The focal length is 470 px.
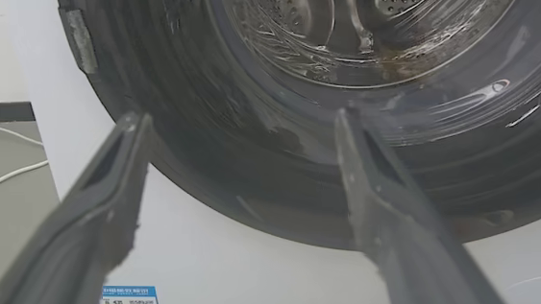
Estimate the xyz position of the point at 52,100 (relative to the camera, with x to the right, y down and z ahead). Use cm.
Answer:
(-18.1, -4.3, 38.0)

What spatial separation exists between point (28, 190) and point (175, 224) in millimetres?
552

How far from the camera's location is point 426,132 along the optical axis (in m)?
0.424

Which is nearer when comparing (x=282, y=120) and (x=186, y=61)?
(x=186, y=61)

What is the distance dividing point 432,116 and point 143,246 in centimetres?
30.5

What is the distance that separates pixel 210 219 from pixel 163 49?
190mm

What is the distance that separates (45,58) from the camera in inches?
14.07

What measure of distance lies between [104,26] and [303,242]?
0.823 ft

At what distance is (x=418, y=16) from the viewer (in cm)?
41.7

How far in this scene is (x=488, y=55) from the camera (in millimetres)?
419

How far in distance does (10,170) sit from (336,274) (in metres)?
0.726

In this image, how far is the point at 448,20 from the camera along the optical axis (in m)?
0.414

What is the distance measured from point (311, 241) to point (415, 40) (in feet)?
0.670

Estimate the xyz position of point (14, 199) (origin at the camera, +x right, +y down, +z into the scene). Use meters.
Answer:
(-0.470, 0.088, 0.862)

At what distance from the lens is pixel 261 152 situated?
1.289 ft

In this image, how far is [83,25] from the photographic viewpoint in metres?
0.311

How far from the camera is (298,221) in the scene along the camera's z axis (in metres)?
0.421

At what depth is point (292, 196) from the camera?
41.0cm

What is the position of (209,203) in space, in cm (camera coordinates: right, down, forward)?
(-5.2, 4.3, 40.6)
